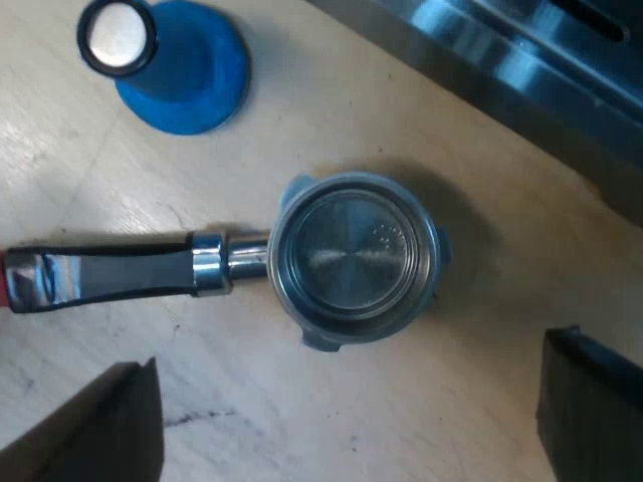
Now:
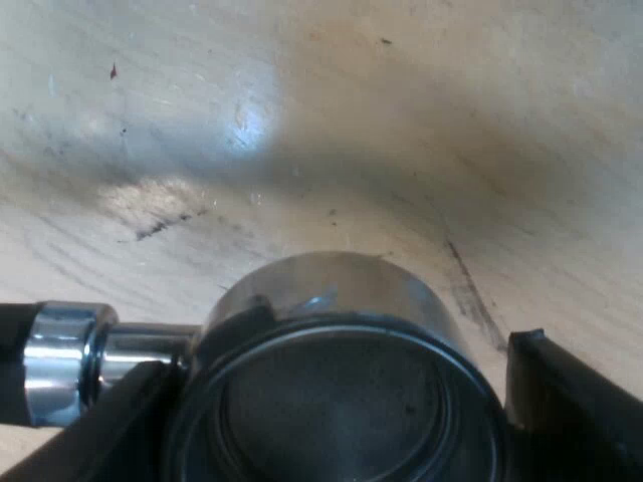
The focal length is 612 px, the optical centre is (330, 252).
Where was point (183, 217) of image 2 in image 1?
[211, 414]
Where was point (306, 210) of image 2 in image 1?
[330, 430]
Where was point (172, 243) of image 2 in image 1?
[195, 437]
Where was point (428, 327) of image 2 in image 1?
on the gripper
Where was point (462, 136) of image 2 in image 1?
[491, 392]
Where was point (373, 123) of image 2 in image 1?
[408, 363]
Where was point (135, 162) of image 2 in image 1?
[180, 355]
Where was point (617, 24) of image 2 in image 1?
out of view
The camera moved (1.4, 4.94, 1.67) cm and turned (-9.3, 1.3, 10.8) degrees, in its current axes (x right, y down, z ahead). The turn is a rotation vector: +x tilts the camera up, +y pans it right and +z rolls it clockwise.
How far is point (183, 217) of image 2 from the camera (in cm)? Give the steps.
Match in image 1: (211, 414)
Lens distortion: small
With the camera's turn undone = (211, 414) rotated by (9.3, -1.3, -10.8) degrees = (223, 332)
Shift in y = 332 − 217 = 115 px
Pixels from centre = 332 − 252 = 80 px
Depth = (focal length × move down − pixels from centre × move ahead) ÷ shift = (612 × 4.94 − 80 × 1.67) ÷ 115 = (3023.28 − 133.6) ÷ 115 = 2889.68 ÷ 115 = 25.1 cm
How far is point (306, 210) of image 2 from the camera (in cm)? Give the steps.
Match in image 1: (330, 430)
Lens distortion: small
With the camera's turn undone = (330, 430) rotated by (9.3, -1.3, -10.8) degrees = (339, 325)
Shift in y = 325 − 210 = 115 px
Pixels from centre = 325 − 252 = 73 px
Depth = (focal length × move down − pixels from centre × move ahead) ÷ shift = (612 × 4.94 − 73 × 1.67) ÷ 115 = (3023.28 − 121.91) ÷ 115 = 2901.37 ÷ 115 = 25.2 cm
